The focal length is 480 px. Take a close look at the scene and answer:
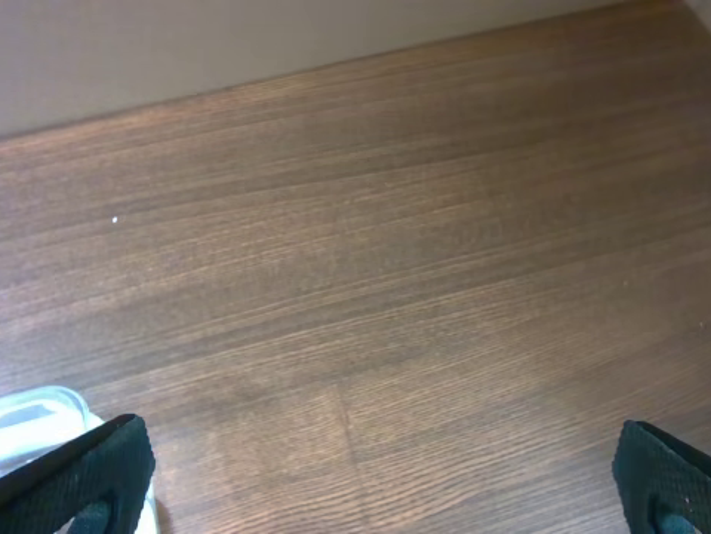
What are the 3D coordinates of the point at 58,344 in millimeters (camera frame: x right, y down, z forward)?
(-213, 56, 356)

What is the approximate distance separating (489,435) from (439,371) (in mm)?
56

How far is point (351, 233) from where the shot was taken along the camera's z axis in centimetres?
39.4

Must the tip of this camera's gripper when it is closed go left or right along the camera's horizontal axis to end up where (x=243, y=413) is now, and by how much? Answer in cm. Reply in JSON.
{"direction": "left", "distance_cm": 8.2}

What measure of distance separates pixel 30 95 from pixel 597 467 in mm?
517

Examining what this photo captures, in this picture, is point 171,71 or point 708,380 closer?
point 708,380

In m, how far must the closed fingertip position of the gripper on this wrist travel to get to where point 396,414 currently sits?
0.255

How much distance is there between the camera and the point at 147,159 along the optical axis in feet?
1.370

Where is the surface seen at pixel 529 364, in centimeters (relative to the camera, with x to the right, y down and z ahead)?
(13.1, 7.3, 35.4)

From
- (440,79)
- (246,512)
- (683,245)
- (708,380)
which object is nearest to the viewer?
(246,512)

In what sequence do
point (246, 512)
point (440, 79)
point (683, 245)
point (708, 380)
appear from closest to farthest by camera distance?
1. point (246, 512)
2. point (708, 380)
3. point (683, 245)
4. point (440, 79)

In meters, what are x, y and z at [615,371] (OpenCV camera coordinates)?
(0.197, 0.079, 0.352)

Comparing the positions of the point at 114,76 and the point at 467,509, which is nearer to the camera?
the point at 467,509

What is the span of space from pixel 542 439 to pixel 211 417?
233mm

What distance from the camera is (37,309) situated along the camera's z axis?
366mm

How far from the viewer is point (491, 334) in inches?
14.25

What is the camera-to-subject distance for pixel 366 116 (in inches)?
17.32

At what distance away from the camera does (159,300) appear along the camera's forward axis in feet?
1.212

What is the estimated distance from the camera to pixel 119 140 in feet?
1.395

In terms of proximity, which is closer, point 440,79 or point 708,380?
point 708,380

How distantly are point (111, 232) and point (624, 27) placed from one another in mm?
542

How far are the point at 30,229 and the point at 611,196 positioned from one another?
48.4 cm

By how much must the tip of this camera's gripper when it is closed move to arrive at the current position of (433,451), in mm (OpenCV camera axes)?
(49, 93, 235)

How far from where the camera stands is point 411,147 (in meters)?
0.428

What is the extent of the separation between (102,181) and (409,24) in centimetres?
30.7

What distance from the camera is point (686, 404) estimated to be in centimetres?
34.3

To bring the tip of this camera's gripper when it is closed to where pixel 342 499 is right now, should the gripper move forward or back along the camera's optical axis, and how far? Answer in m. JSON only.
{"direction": "forward", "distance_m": 0.223}
